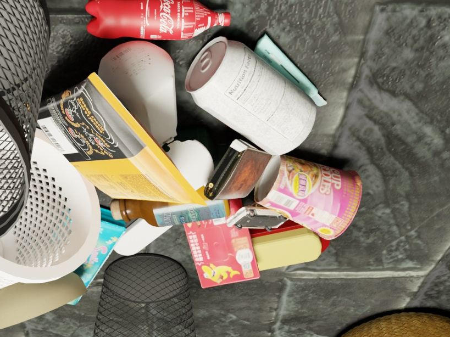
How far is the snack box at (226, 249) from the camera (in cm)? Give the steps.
Opposite edges: (213, 219), (228, 284)
Actual size ~ 9.6 cm
Size in the image = sqrt((228 - 213)**2 + (284 - 219)**2) = 67 px
Focal length ~ 500 px
Depth = focal length * actual size / size in the image = 500 * 9.6 / 67 = 71.6 cm
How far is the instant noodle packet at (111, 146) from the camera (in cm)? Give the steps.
Opposite edges: (89, 75), (203, 204)
Actual size ~ 18.4 cm
Size in the image = sqrt((203 - 89)**2 + (204 - 75)**2) = 172 px
Depth = focal length * actual size / size in the image = 500 * 18.4 / 172 = 53.5 cm
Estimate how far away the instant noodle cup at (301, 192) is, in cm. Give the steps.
Opposite edges: (265, 167), (355, 214)
Actual size ~ 13.2 cm
Size in the image = sqrt((355 - 265)**2 + (214 - 167)**2) = 102 px
Depth = focal length * actual size / size in the image = 500 * 13.2 / 102 = 64.7 cm
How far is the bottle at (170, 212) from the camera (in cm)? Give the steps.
Opposite edges: (111, 213), (229, 214)
Actual size ~ 15.8 cm
Size in the image = sqrt((229 - 111)**2 + (214 - 213)**2) = 118 px
Depth = focal length * actual size / size in the image = 500 * 15.8 / 118 = 66.9 cm
